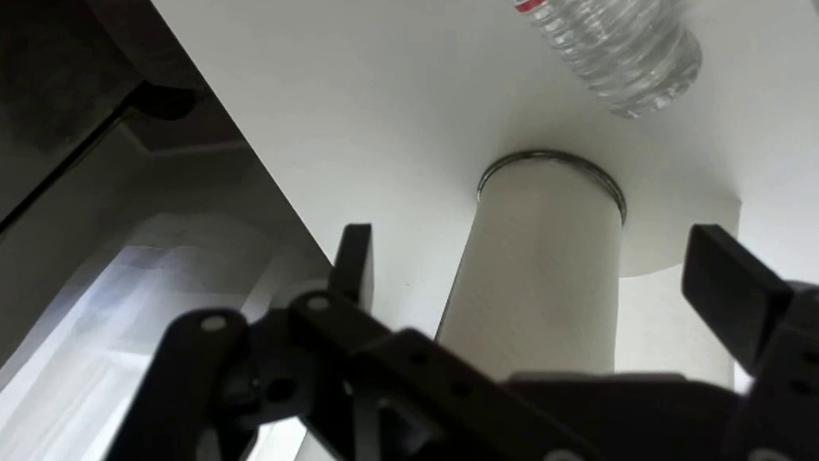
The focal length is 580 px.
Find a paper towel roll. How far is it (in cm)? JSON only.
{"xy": [545, 279], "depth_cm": 40.0}
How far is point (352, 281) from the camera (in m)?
0.127
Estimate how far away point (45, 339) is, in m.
1.161
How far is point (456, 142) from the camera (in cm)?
49.6
